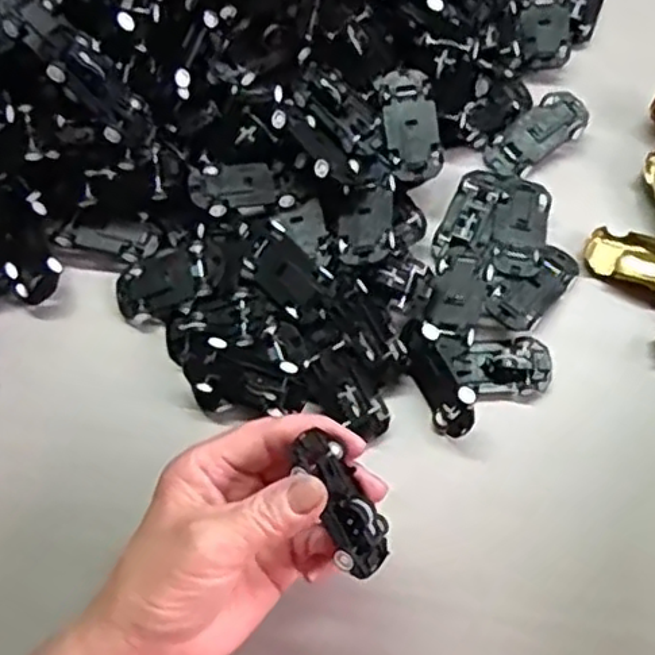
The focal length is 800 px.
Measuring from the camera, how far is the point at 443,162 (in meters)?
0.464

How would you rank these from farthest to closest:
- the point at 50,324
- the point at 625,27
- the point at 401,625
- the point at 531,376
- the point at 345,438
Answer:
1. the point at 625,27
2. the point at 50,324
3. the point at 531,376
4. the point at 401,625
5. the point at 345,438

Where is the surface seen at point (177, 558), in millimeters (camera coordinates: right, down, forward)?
(-58, 90, 310)

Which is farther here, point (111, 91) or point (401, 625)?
point (111, 91)

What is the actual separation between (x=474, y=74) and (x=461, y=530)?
254 millimetres

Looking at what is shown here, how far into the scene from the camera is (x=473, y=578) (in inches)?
15.31

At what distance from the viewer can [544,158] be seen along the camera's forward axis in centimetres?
47.2

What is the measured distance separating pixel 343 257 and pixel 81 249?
154 mm

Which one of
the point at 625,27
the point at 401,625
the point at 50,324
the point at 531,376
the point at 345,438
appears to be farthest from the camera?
the point at 625,27

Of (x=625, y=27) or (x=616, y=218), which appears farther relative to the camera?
(x=625, y=27)

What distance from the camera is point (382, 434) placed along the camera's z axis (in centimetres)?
41.5

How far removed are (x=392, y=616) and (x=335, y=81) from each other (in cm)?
29.5

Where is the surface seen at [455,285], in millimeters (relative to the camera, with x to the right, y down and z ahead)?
(71, -22, 435)

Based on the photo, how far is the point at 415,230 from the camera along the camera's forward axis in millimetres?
450

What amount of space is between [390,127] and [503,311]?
124mm

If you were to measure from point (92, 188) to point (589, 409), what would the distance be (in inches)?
11.71

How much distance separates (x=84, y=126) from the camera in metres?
0.432

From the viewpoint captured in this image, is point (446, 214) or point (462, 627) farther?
point (446, 214)

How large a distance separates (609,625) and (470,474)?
0.324 feet

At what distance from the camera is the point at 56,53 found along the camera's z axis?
407 mm

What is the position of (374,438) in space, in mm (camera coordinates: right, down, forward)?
(25, 58, 414)

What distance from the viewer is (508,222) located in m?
0.448

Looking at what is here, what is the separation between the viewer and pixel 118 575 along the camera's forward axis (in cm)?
32.3
